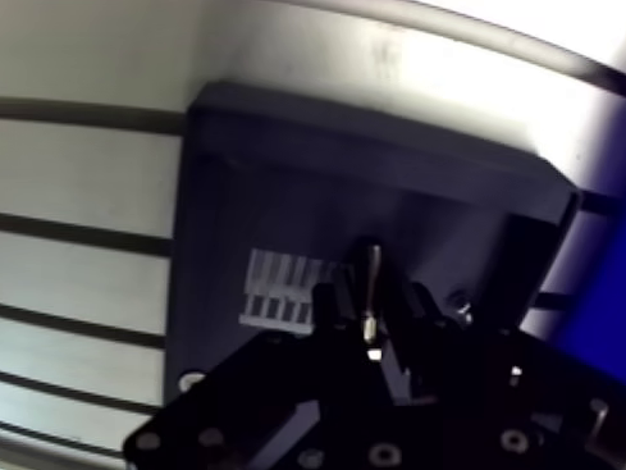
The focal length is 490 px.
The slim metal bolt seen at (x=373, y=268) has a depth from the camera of 17.2cm.
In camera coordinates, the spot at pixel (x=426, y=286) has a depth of 18.7cm.
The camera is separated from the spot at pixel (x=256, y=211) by 16.8cm.
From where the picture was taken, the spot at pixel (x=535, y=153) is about 16.8cm away.
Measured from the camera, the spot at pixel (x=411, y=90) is 15.6cm away.
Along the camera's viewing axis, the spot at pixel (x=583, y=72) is 15.9cm out.
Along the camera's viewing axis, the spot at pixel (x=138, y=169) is 16.6cm out.
